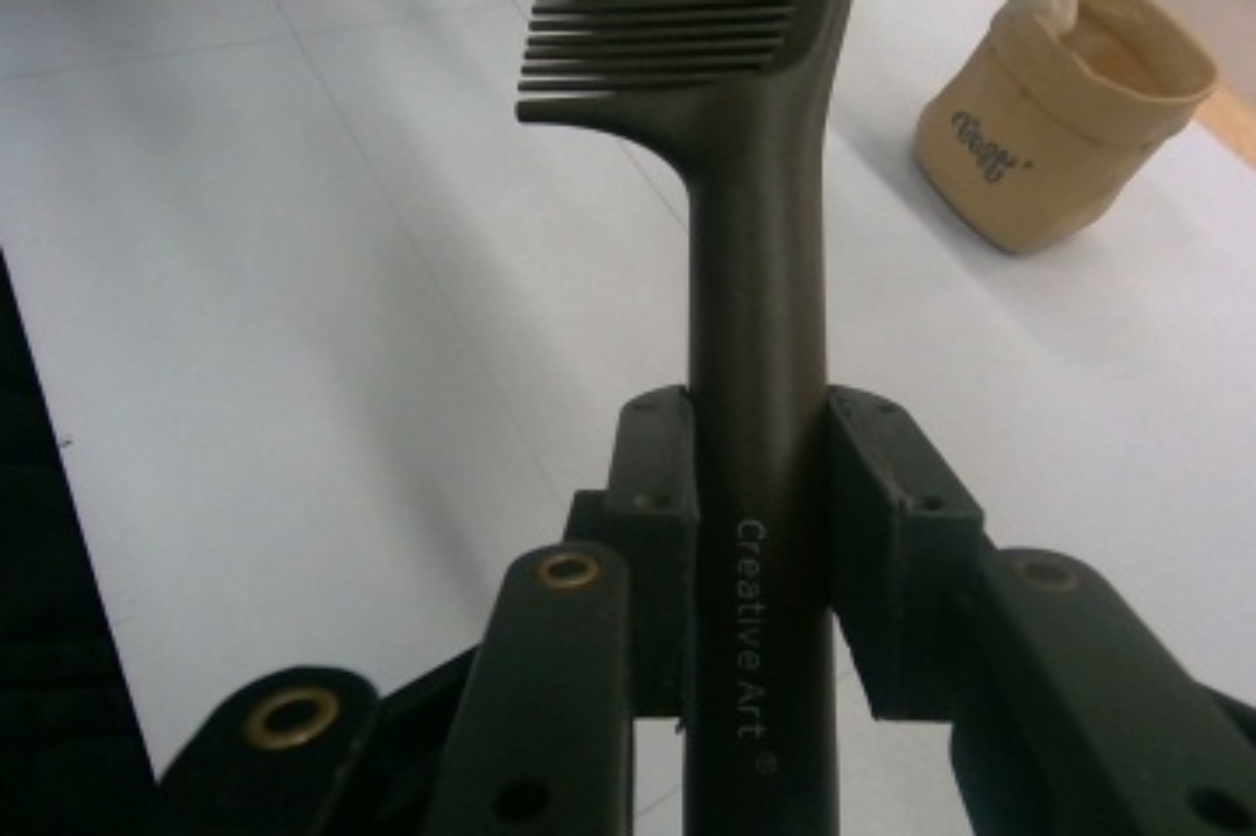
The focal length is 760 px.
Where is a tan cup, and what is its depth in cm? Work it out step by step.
Position in the image: (1061, 106)
Edges: (984, 42), (1128, 175)
Size in the image = √((1128 - 984)² + (175 - 42)²) = 196 px
Real size ≈ 7.1 cm
Distance from the camera = focal length × real size / size in the image = 760 × 7.1 / 196 = 27.5 cm
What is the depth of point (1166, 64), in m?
0.28
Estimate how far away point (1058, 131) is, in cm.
26.6
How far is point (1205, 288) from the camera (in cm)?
32.7
